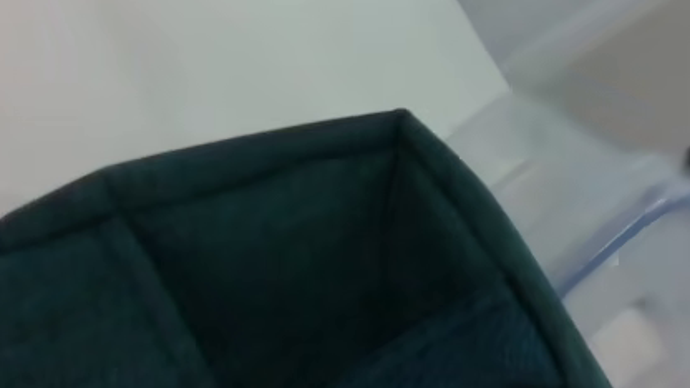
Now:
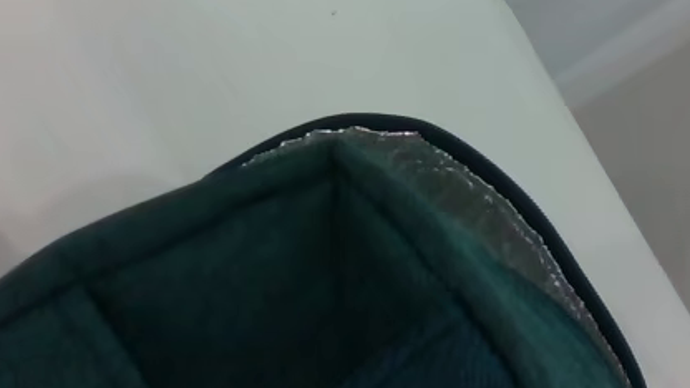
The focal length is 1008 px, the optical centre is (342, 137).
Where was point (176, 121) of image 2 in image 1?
[81, 146]
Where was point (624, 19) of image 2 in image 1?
[575, 0]
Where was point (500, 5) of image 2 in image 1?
out of view
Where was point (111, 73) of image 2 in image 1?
[7, 98]
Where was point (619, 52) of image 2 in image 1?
[572, 32]
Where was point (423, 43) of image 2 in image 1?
[361, 40]
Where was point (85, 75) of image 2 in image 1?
out of view
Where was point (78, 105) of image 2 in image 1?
out of view
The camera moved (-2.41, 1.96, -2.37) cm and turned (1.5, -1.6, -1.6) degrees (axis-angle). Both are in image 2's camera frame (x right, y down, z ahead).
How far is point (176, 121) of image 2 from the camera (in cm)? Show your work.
Match in image 1: (81, 146)
Lens distortion: small
Without the rotation = (81, 146) rotated by (-1.5, 1.6, 1.6) degrees = (110, 165)
Disparity in x = 110 - 176 = -66 px
Pixels from centre = 110 - 342 = -232 px
Depth = (focal length × move right - pixels from centre × move ahead) / disparity = (1008 × (-2.41) - (-232) × (-2.37)) / (-66) = (-2429.28 - 549.84) / (-66) = -2979.12 / (-66) = 45.1 cm
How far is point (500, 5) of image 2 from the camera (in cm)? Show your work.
Match in image 1: out of view, so can't triangulate
Depth by eye ≈ 90.2 cm
